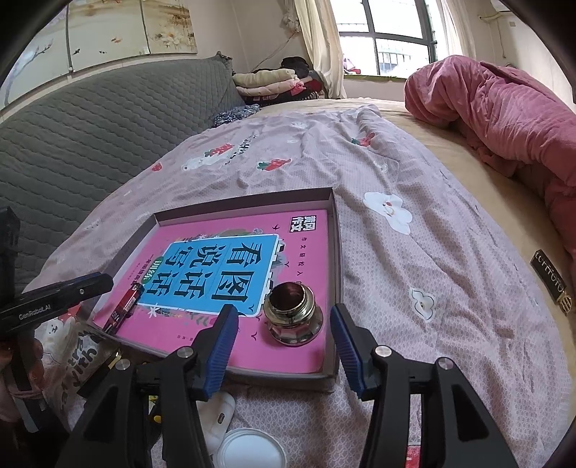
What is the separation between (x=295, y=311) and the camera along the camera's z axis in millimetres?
140

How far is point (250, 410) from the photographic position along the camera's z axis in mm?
128

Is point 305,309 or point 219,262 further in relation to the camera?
point 219,262

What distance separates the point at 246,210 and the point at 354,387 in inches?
10.71

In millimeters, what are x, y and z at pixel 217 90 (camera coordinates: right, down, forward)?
(-481, -1131, 1186)

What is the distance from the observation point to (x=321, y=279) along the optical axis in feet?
0.646

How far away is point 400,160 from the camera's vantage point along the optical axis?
0.339 m

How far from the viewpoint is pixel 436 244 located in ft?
0.688

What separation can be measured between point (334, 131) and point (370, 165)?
0.255 m

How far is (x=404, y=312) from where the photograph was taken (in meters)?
0.165

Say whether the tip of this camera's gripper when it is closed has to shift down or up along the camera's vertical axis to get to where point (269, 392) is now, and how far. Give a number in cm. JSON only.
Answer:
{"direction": "down", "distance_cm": 6.4}

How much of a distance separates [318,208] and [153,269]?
237 mm

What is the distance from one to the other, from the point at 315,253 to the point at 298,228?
0.171 ft

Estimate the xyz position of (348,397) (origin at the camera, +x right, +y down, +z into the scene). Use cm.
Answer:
(4.2, 9.8, 12.1)

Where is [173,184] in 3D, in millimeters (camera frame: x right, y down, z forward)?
(-284, -171, 488)

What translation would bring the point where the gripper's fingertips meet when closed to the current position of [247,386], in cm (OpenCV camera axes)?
(-3.0, 6.3, 1.2)

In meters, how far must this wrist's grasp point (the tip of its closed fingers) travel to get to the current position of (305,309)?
0.018

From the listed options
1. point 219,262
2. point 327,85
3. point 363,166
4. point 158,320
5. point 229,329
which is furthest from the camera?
point 327,85

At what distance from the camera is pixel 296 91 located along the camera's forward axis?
1449 millimetres

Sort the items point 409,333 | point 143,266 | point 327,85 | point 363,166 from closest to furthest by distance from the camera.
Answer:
1. point 409,333
2. point 143,266
3. point 363,166
4. point 327,85

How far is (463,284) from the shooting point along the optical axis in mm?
160

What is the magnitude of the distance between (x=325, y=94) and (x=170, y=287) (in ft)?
8.214

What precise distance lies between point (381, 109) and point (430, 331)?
111.9cm

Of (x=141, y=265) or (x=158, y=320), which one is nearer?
(x=158, y=320)

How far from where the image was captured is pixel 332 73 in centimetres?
173.7

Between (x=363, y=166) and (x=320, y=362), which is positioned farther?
(x=363, y=166)

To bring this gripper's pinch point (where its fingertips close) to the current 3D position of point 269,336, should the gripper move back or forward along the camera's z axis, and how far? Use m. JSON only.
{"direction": "forward", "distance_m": 0.035}
